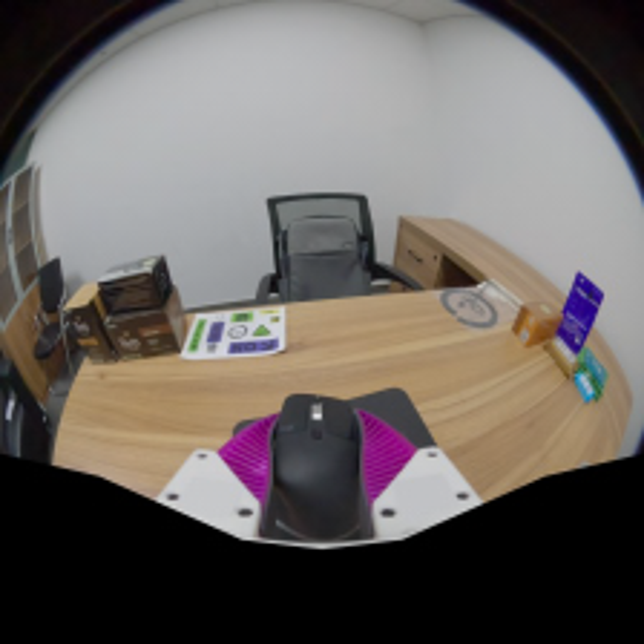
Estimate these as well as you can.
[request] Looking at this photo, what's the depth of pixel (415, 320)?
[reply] 0.507 m
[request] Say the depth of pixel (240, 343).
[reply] 0.438 m
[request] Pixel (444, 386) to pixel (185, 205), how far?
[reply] 1.601 m
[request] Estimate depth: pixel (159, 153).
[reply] 1.008 m
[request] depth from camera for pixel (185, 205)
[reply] 1.264 m
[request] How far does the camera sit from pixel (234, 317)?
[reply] 0.500 m
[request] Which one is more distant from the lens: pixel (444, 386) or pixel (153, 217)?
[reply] pixel (153, 217)
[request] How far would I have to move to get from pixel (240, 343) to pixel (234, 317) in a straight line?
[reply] 0.085 m
